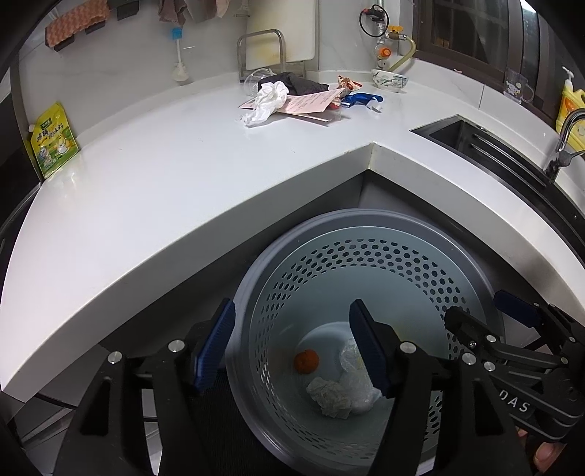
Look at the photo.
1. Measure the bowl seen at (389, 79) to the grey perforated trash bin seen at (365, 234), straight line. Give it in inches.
about 21.2 inches
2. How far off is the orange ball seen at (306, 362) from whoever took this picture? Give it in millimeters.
about 339 millimeters
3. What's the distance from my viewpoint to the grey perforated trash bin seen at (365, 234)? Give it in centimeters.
about 24.9 centimeters
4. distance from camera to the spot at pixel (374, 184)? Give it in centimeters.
about 27.1 centimeters
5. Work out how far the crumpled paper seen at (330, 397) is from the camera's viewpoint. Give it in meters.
about 0.292 meters
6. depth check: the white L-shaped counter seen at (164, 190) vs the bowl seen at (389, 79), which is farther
the bowl
